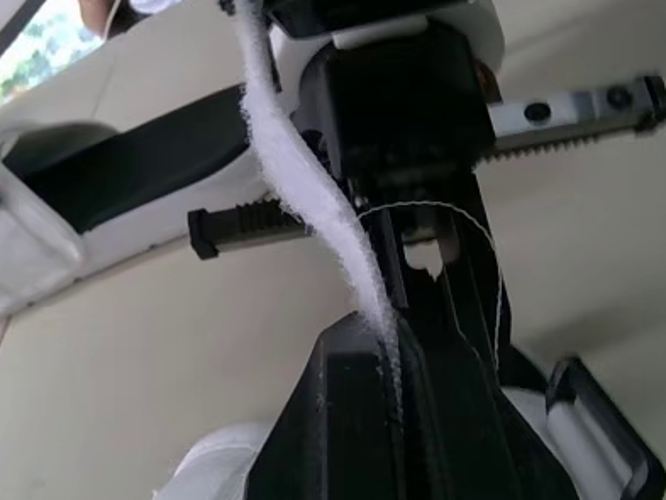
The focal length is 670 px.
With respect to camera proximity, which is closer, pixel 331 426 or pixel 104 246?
pixel 331 426

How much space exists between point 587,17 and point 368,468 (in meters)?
0.271

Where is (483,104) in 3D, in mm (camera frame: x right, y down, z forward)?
(31, -30, 139)

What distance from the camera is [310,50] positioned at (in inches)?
5.73

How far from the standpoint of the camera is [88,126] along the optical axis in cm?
37.3

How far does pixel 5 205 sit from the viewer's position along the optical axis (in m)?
0.316

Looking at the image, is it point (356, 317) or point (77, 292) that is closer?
point (356, 317)

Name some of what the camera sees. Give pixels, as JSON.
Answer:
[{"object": "loose white strap", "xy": [294, 161]}]

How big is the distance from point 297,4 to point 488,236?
6.1 centimetres

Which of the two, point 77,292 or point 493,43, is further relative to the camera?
point 77,292

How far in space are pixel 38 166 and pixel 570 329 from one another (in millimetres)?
294

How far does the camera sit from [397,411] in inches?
2.82

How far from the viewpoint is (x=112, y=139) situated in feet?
1.232

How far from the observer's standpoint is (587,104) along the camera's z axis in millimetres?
143

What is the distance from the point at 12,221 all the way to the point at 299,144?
10.40 inches

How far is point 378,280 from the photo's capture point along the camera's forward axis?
0.084 metres

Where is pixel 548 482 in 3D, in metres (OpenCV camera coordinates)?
(0.021, 0.022, 0.064)

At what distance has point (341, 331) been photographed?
0.268ft
